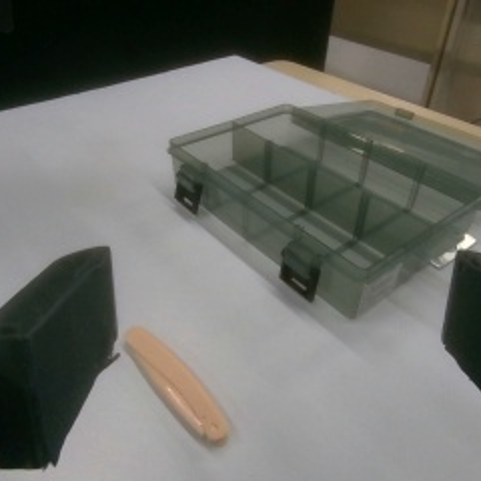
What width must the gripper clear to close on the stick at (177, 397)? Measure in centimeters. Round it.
Close to 2 centimeters.
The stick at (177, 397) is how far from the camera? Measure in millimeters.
Roughly 207 millimeters.
